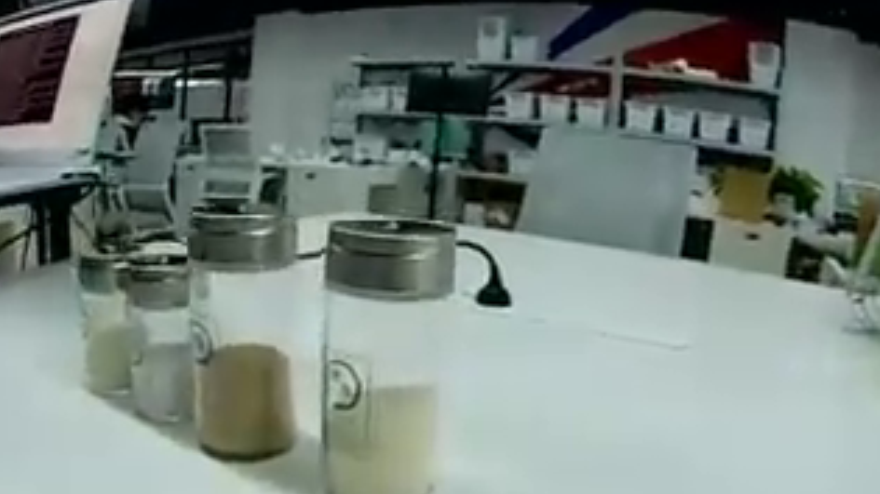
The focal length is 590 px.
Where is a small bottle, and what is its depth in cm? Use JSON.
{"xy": [389, 269], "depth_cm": 23.2}
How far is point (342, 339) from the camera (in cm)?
24.1
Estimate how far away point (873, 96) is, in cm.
388.9
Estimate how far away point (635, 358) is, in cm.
49.3
